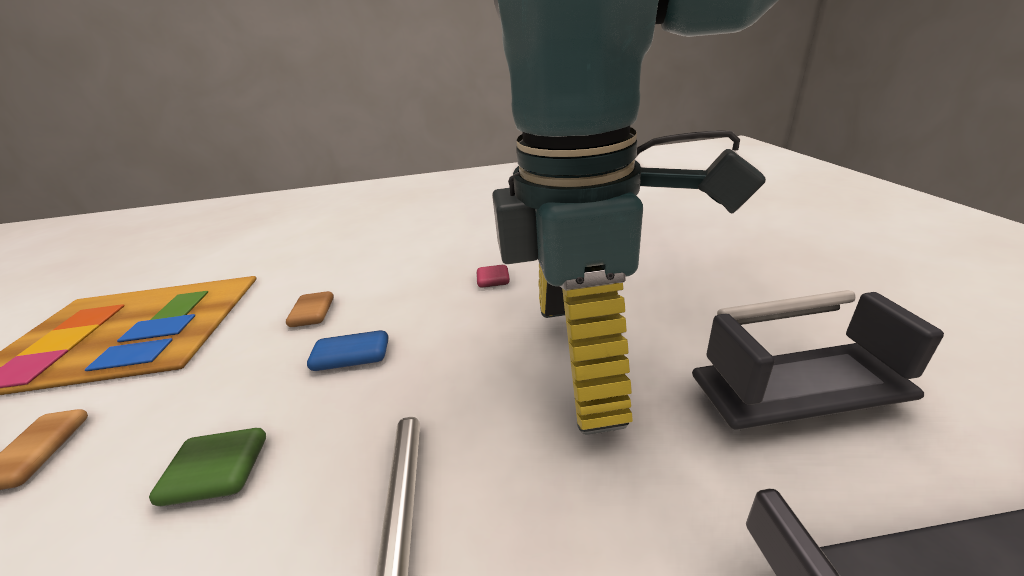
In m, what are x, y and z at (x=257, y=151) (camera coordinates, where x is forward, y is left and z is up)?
(2.658, 1.619, 0.868)

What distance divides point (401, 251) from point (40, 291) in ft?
1.46

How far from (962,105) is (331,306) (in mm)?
2908

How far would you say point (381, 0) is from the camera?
2349 millimetres

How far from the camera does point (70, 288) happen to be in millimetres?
513

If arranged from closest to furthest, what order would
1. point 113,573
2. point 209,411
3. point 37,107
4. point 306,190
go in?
1. point 113,573
2. point 209,411
3. point 306,190
4. point 37,107

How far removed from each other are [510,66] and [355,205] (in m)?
0.56

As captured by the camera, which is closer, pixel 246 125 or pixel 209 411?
pixel 209 411

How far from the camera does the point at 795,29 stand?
105.98 inches

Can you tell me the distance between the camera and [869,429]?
248 mm

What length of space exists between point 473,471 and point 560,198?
165mm

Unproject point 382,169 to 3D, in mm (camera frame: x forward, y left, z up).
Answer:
(2809, 870, 796)

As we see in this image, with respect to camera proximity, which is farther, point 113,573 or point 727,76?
point 727,76

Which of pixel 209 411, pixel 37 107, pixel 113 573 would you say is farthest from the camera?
pixel 37 107

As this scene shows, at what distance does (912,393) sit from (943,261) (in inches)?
9.79

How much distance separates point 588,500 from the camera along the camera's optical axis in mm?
226

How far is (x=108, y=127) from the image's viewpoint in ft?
8.18

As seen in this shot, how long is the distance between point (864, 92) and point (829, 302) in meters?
3.07

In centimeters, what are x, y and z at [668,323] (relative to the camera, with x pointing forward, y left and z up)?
(35.2, -13.2, -3.0)

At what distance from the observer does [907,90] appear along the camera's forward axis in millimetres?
2199

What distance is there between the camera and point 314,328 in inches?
15.41

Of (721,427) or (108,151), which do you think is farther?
(108,151)

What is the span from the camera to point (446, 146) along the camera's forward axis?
2.79m
